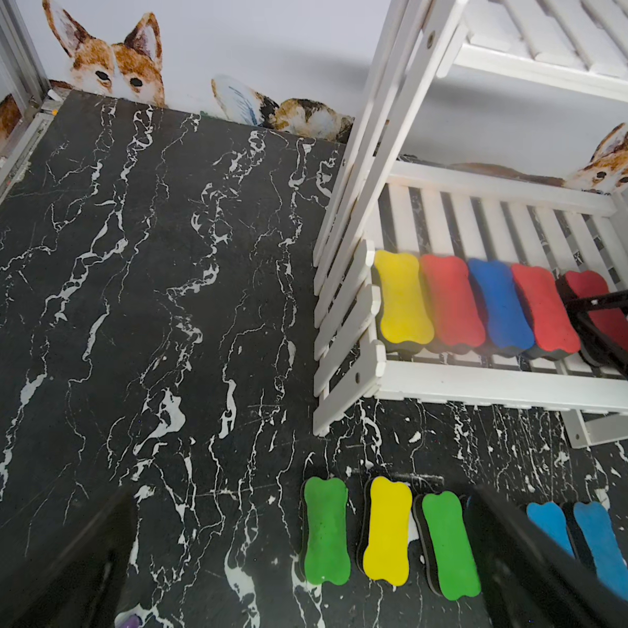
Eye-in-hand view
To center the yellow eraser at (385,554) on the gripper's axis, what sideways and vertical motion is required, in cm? 6.7 to the right, 21.2 down
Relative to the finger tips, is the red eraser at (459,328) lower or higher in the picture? higher
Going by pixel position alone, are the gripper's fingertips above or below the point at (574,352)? below
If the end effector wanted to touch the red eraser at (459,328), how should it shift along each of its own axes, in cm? 10.6 to the right, 3.2 down, 14.5 forward
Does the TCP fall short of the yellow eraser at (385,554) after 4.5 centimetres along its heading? yes
